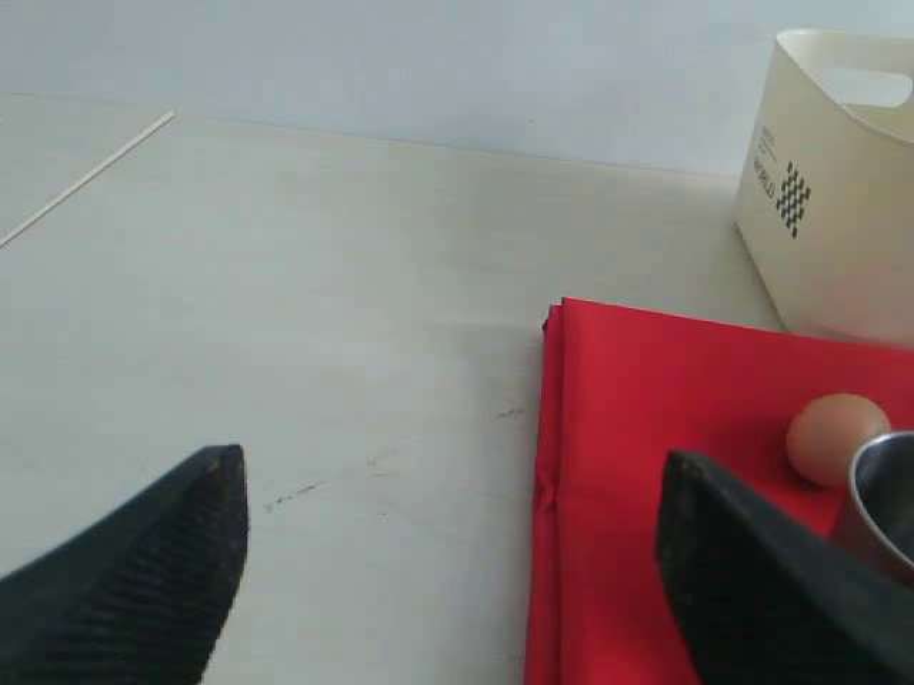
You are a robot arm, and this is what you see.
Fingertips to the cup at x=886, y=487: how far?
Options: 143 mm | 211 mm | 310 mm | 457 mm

211 mm

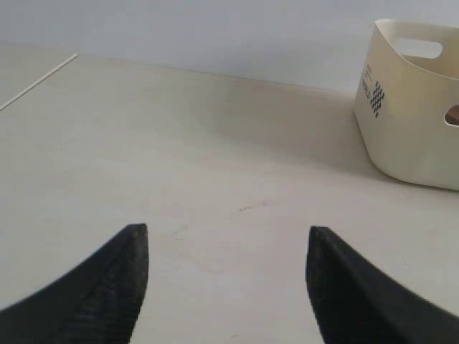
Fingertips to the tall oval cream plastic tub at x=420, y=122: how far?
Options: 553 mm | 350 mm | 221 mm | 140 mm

350 mm

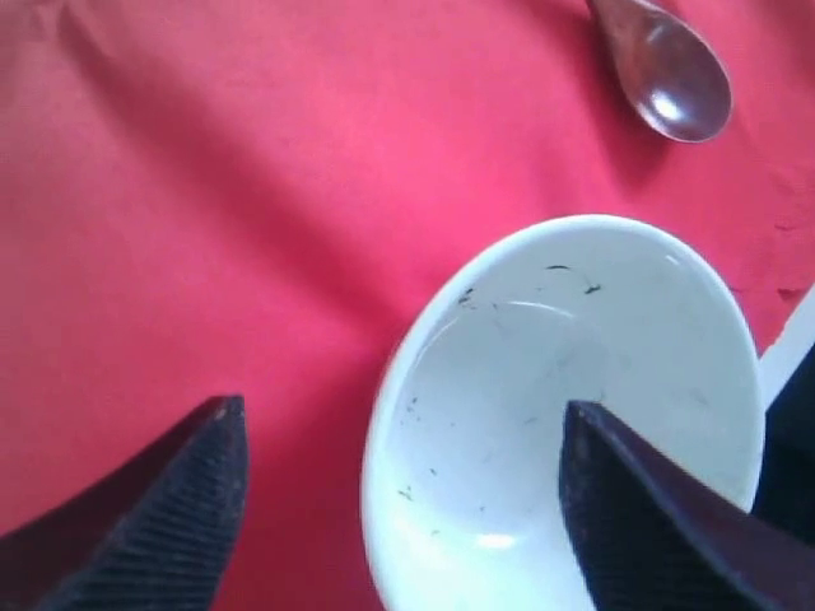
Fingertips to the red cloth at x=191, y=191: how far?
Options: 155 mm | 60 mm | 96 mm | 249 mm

96 mm

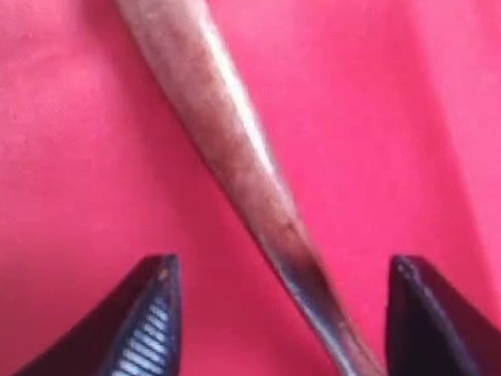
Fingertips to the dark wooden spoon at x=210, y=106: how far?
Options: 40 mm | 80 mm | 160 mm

40 mm

